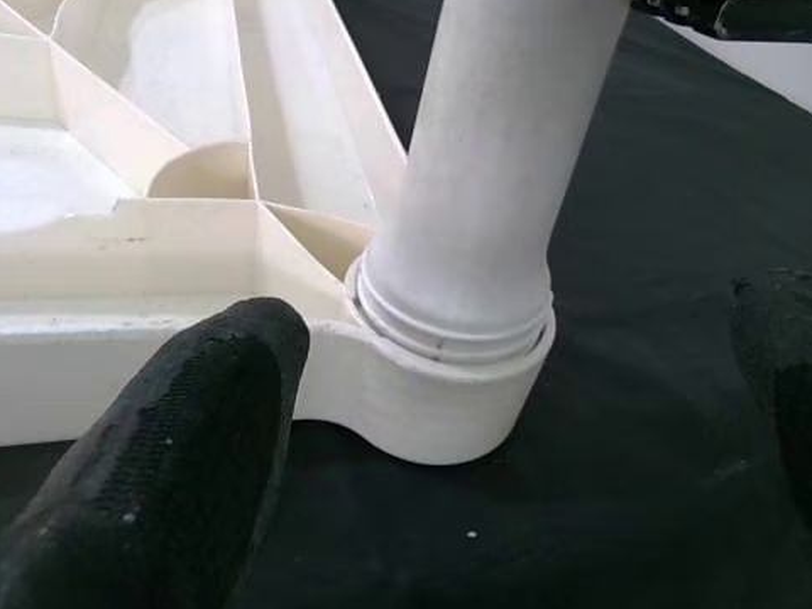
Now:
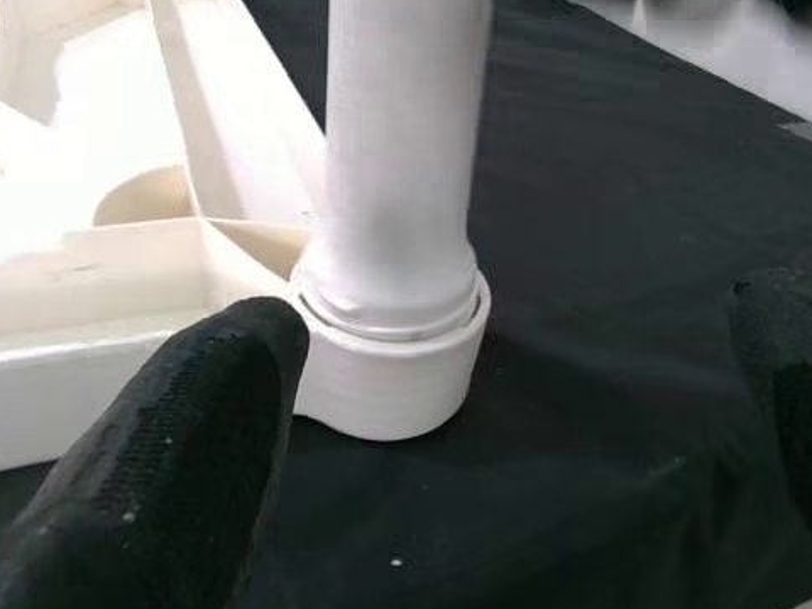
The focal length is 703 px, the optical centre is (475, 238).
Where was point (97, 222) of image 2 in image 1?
[152, 192]
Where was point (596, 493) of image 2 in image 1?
[646, 528]
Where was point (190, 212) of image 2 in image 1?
[248, 194]
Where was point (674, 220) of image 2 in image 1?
[731, 240]
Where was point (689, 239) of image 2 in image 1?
[746, 261]
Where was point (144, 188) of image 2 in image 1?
[204, 163]
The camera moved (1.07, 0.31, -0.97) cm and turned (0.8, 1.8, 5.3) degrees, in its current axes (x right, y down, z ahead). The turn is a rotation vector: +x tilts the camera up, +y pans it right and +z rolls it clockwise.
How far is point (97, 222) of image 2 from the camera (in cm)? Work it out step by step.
Match in image 1: (152, 192)
Lens distortion: small
Corrected for the turn = (152, 192) rotated by (-0.8, -1.8, -5.3) degrees = (123, 233)
Disparity in x = 123 − 97 = 26 px
Pixels from centre = 123 − 475 = -352 px
Depth = (focal length × move right − pixels from centre × move ahead) ÷ disparity = (703 × 1.07 − (-352) × (-0.97)) ÷ 26 = (752.21 − 341.44) ÷ 26 = 410.77 ÷ 26 = 15.8 cm
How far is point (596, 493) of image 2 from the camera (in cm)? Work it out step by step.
Match in image 1: (646, 528)
Lens distortion: small
Corrected for the turn = (646, 528) rotated by (-0.8, -1.8, -5.3) degrees = (650, 521)
Disparity in x = 650 − 596 = 54 px
Pixels from centre = 650 − 475 = 175 px
Depth = (focal length × move right − pixels from centre × move ahead) ÷ disparity = (703 × 1.07 − 175 × (-0.97)) ÷ 54 = (752.21 − (-169.75)) ÷ 54 = 921.96 ÷ 54 = 17.1 cm
